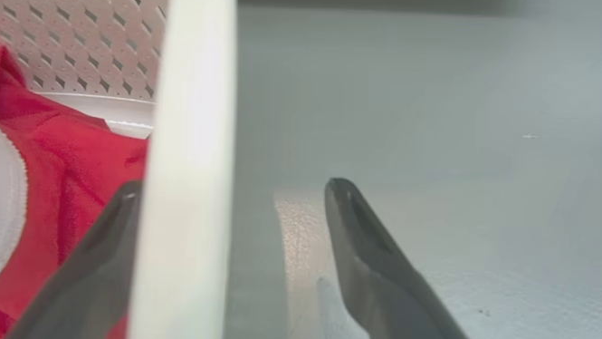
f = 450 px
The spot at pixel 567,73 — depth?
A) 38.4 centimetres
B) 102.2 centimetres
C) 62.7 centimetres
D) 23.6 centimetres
D) 23.6 centimetres
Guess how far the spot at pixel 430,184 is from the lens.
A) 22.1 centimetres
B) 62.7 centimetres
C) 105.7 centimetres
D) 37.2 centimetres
A) 22.1 centimetres
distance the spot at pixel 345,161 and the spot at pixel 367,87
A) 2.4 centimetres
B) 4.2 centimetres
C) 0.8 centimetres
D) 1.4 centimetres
B) 4.2 centimetres
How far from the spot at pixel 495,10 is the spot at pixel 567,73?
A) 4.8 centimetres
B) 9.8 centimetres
A) 4.8 centimetres
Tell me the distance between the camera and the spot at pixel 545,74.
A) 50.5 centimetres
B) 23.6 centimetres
B) 23.6 centimetres
